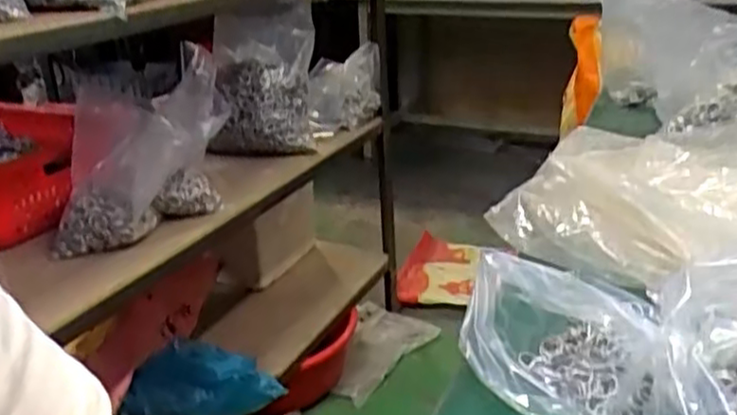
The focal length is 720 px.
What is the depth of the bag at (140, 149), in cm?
112.7
